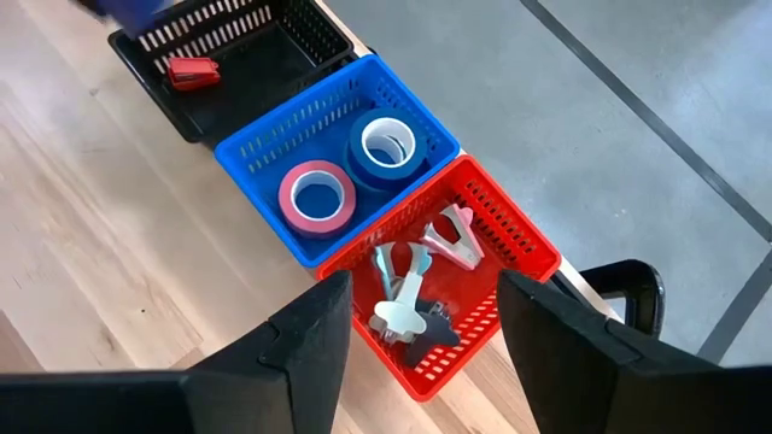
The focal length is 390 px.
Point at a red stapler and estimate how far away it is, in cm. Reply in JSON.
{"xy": [194, 72], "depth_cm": 32.7}
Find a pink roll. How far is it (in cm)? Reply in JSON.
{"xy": [316, 195], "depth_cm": 33.0}
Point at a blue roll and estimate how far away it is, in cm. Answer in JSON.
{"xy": [386, 148], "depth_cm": 33.6}
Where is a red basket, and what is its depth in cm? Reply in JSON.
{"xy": [483, 223], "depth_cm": 33.4}
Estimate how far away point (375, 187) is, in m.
0.311
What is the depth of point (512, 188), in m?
1.302
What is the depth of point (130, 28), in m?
0.189
